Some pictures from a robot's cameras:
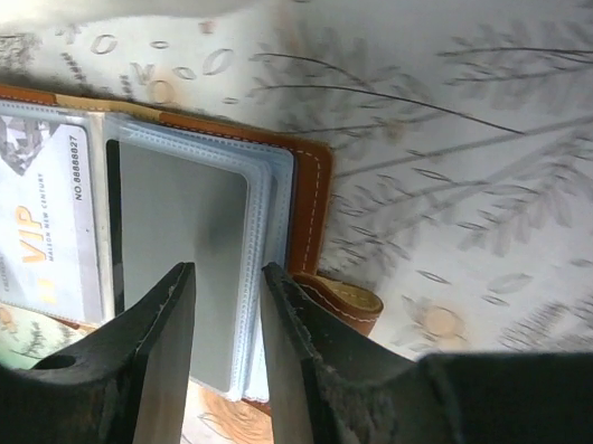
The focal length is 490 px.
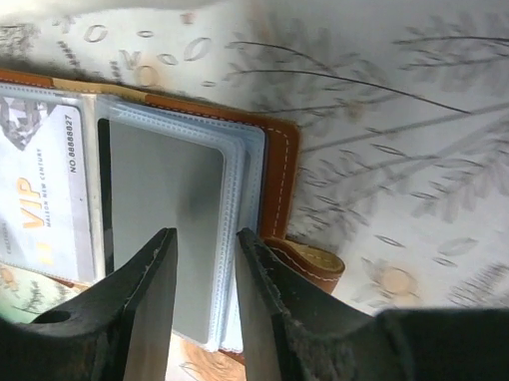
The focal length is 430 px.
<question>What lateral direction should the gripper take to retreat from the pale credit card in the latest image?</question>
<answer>right</answer>
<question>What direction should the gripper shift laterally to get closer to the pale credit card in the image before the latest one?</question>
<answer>left</answer>
